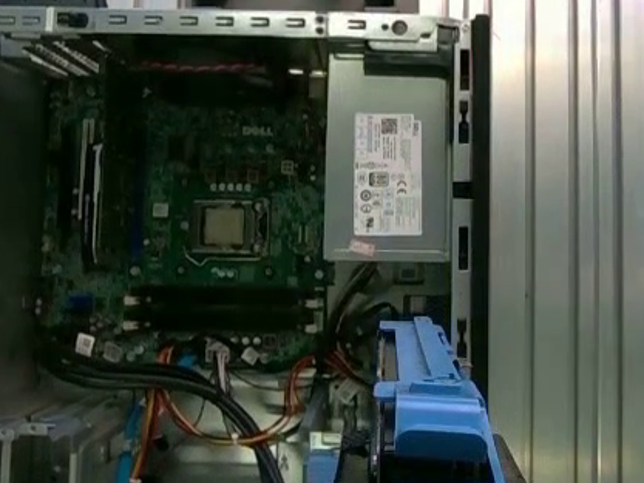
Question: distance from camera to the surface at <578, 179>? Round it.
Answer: 53 centimetres

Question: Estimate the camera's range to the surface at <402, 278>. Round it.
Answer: 52 centimetres

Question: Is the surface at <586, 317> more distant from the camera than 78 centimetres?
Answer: No

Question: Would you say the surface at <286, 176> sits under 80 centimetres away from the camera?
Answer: Yes

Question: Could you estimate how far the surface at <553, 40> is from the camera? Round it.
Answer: 53 centimetres

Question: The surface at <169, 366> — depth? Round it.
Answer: 47 centimetres

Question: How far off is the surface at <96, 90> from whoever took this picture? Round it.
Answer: 54 centimetres

